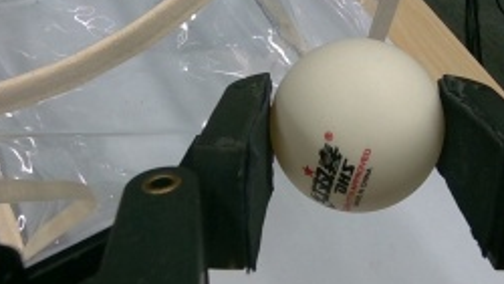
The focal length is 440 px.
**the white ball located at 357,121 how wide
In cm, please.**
Approximately 3.3 cm

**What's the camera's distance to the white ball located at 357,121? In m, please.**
Approximately 0.073 m

